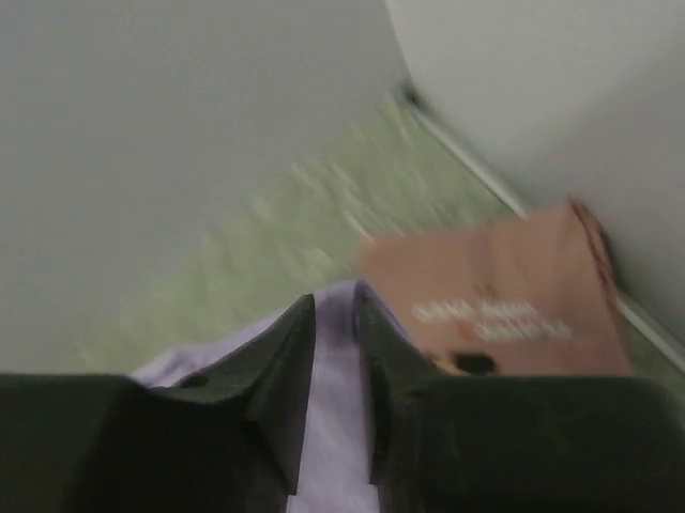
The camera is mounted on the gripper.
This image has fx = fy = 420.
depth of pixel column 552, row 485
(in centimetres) about 2.9 centimeters
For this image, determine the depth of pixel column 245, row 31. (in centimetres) about 42.7 centimeters
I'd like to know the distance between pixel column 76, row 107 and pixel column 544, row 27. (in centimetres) about 41.1 centimeters
